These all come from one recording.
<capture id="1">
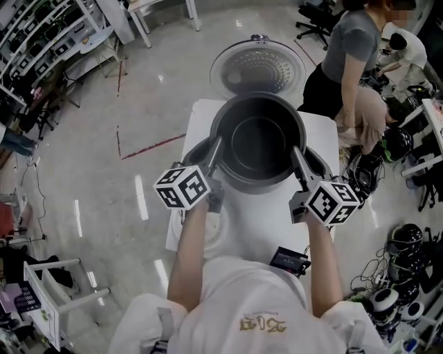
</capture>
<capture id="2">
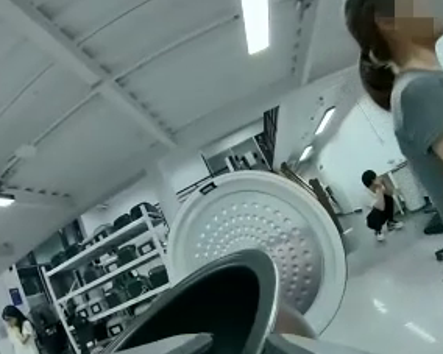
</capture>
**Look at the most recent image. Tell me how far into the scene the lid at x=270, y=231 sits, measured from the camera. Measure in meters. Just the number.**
0.31

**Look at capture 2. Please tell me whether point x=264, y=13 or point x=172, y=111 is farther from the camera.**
point x=172, y=111

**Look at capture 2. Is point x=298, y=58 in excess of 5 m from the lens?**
no

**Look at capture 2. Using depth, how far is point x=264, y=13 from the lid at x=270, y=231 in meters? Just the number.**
1.79

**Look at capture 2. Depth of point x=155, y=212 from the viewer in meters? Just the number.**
3.00

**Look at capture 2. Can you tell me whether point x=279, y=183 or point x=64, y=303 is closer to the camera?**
point x=279, y=183

